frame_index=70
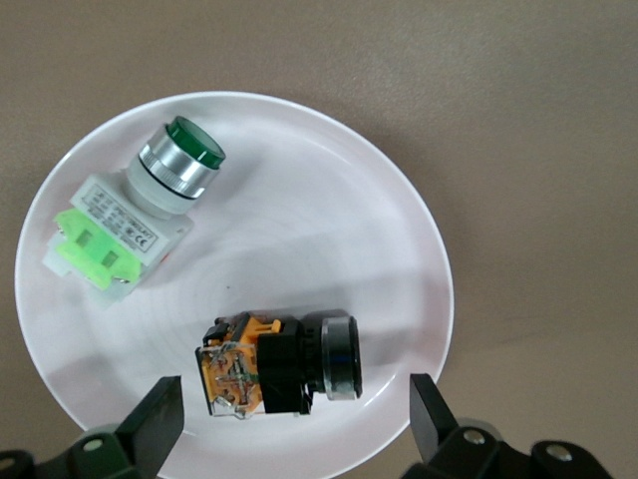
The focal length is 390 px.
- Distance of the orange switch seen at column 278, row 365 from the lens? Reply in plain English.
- Roughly 15.9 cm.
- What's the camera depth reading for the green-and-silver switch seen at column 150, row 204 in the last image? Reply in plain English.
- That's 14.3 cm.
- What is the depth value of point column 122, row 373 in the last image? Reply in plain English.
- That's 18.9 cm.
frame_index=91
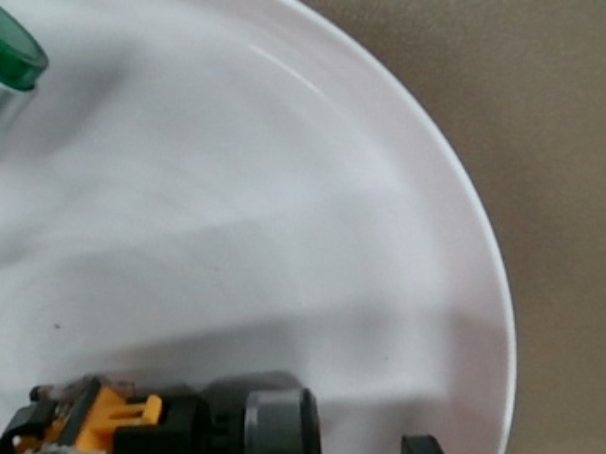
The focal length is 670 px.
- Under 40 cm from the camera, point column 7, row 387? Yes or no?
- Yes
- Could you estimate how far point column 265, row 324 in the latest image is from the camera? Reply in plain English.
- About 15.4 cm from the camera.
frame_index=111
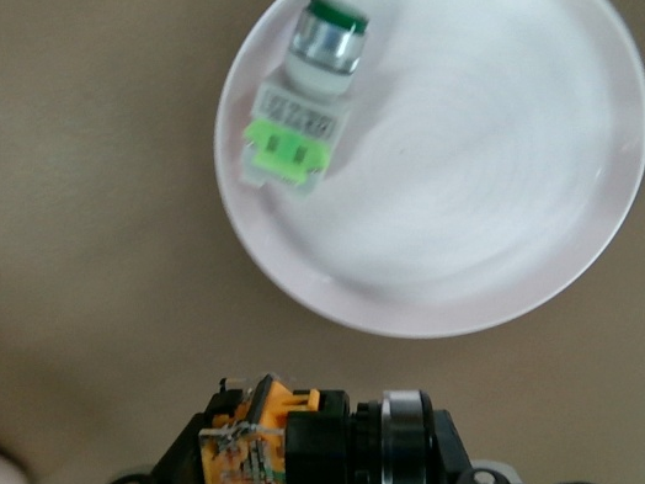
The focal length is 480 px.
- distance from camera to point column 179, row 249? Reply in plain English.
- It's roughly 27.0 cm from the lens.
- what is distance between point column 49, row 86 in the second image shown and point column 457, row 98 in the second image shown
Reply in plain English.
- Approximately 8.6 cm.
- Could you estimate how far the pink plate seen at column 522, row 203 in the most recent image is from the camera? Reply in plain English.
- Depth: 22.6 cm.
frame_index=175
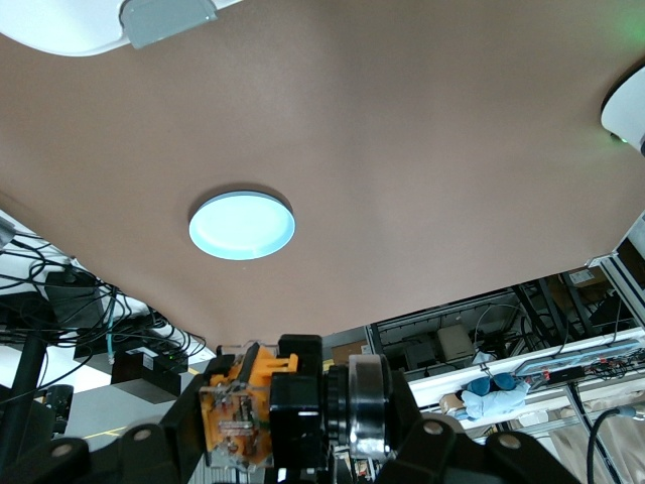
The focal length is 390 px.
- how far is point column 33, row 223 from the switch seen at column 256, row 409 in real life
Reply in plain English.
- Somewhere around 66.2 cm.
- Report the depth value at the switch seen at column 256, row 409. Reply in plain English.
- I'd say 13.0 cm.
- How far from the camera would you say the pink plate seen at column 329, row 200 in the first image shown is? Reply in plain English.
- Depth: 16.8 cm.
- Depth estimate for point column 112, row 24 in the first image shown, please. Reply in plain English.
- Point column 112, row 24 in the first image shown sits about 15.1 cm away.
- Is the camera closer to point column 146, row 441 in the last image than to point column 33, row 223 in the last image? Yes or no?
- Yes
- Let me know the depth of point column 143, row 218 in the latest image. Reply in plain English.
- Roughly 65.3 cm from the viewpoint.
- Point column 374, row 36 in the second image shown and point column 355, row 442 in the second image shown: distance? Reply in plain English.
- Around 9.5 cm.
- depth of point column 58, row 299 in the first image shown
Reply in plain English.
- Depth: 17.2 cm.
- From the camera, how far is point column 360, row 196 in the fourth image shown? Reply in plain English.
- Somewhere near 70.4 cm.
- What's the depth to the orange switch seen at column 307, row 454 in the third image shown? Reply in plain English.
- The depth is 12.5 cm.
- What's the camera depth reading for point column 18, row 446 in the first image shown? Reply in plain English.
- Approximately 20.4 cm.
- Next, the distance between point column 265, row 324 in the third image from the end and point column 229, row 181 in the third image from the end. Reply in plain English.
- I get 3.5 cm.
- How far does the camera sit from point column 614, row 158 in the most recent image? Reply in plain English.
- Approximately 73.9 cm.
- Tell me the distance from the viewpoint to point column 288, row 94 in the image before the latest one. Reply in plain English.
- Around 18.7 cm.
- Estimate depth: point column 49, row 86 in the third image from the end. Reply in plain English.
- That's 13.3 cm.
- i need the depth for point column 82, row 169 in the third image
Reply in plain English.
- Approximately 25.1 cm.
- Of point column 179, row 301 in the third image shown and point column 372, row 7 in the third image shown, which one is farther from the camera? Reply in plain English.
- Probably point column 179, row 301 in the third image shown.
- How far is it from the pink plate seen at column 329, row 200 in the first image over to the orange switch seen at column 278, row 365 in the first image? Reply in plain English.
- Around 7.3 cm, point to point.
